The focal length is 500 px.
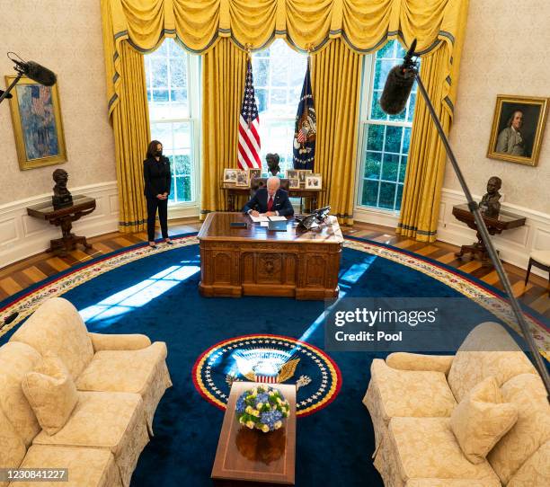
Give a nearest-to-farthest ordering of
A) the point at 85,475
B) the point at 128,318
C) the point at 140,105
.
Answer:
the point at 85,475 < the point at 128,318 < the point at 140,105

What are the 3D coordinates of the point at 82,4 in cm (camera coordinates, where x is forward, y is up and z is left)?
(723, 345, 279)

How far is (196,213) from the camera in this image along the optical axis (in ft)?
30.7

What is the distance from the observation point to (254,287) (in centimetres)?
616

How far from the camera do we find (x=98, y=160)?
798cm

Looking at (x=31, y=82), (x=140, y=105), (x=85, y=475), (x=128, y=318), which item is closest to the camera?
(x=85, y=475)

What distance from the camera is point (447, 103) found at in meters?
7.62

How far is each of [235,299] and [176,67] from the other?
4.53m

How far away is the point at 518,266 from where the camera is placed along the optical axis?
287 inches

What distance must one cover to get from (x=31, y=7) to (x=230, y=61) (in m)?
3.02

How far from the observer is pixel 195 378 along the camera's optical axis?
182 inches

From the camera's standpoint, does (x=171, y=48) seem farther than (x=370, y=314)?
Yes

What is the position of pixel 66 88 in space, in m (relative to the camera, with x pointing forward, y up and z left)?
(7.34, 2.28, 3.05)

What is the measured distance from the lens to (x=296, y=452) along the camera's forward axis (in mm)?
3809

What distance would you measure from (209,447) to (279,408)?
85 cm

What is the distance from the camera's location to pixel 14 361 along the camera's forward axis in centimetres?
328

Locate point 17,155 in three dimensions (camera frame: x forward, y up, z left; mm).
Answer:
(6770, 1187, 3488)

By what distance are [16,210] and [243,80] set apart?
4.14 meters

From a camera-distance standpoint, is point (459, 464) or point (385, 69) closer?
point (459, 464)

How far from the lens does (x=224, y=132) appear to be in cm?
870

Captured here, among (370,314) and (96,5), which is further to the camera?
(96,5)

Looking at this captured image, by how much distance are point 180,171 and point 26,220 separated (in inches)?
113

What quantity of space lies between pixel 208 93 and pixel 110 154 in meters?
1.93
